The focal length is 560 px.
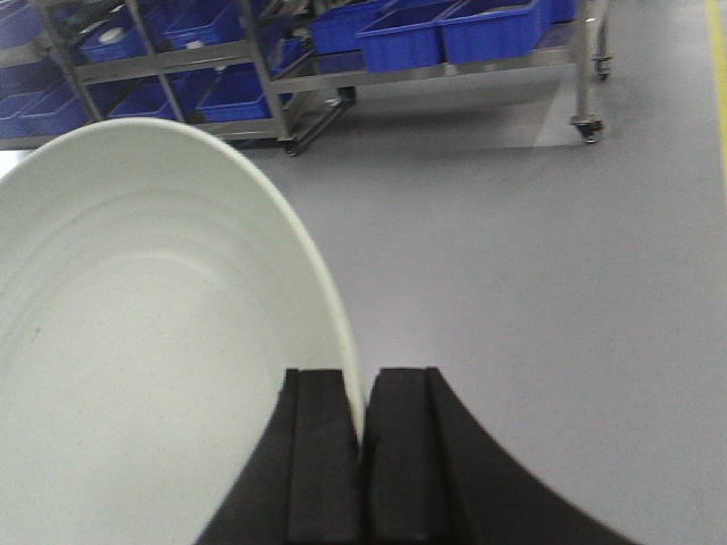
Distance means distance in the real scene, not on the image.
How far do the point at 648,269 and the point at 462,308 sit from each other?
20.10 inches

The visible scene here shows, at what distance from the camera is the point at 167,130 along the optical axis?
167 millimetres

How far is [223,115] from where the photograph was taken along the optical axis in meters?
3.072

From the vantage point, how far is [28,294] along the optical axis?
0.641 ft

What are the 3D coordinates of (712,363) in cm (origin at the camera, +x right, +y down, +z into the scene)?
(78.4, 24.4, 125.7)

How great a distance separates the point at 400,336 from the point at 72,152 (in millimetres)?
1468

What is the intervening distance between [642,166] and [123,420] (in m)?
2.129

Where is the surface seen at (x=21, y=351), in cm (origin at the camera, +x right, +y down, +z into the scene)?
(-11.5, 3.3, 19.5)

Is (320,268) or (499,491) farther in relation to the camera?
(320,268)

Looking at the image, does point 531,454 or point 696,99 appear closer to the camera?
point 531,454

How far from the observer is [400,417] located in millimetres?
100

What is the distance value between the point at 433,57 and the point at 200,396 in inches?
88.28

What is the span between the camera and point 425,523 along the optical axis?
79 millimetres

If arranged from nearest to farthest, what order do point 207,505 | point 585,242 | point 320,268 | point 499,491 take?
point 499,491 → point 320,268 → point 207,505 → point 585,242

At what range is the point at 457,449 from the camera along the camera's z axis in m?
0.086

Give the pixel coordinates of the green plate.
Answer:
(148, 341)

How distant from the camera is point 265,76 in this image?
2.776m

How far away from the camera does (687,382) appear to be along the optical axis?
1.238m
